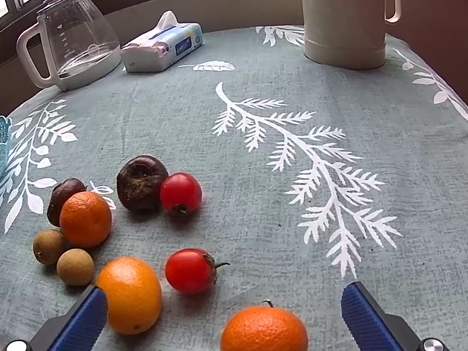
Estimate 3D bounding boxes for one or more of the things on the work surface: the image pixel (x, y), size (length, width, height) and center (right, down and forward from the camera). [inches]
1. red cherry tomato: [188, 271], [1.2, 0.8, 0.8], [-0.8, 2.1, 5.9] in
2. red cherry tomato: [181, 192], [1.1, 0.9, 0.8], [-1.4, 0.6, 7.7] in

